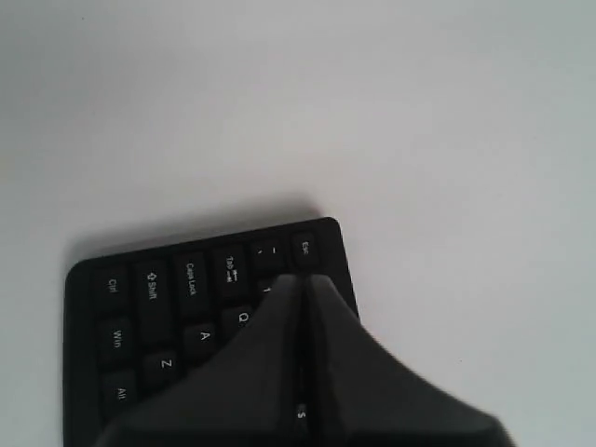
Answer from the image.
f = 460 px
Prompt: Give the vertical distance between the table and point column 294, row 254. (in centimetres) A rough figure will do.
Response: 2 cm

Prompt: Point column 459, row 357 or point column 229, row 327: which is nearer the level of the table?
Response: point column 459, row 357

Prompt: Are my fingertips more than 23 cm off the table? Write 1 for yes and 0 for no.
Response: 0

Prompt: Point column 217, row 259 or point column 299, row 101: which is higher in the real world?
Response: point column 217, row 259

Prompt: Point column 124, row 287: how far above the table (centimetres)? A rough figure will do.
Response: 2 cm

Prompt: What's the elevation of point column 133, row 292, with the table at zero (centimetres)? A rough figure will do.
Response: 2 cm

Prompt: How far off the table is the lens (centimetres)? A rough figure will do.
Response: 25 cm

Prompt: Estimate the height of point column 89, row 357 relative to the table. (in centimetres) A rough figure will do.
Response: 2 cm

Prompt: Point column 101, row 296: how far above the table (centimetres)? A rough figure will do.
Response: 2 cm

